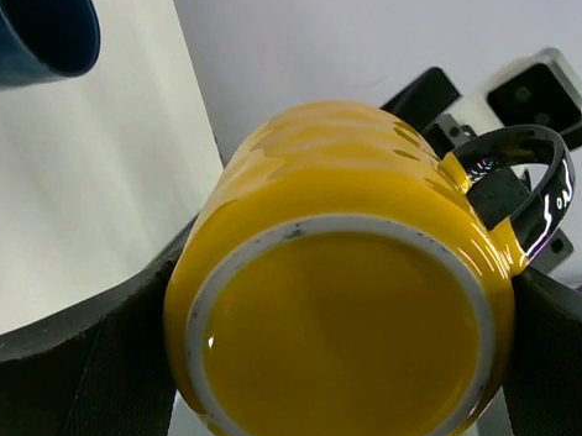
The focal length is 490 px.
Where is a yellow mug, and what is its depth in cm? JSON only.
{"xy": [342, 267], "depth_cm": 9.5}
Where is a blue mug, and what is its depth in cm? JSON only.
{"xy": [27, 12], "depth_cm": 34.3}
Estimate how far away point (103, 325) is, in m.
0.090
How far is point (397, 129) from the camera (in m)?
0.137
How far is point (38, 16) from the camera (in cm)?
34.6
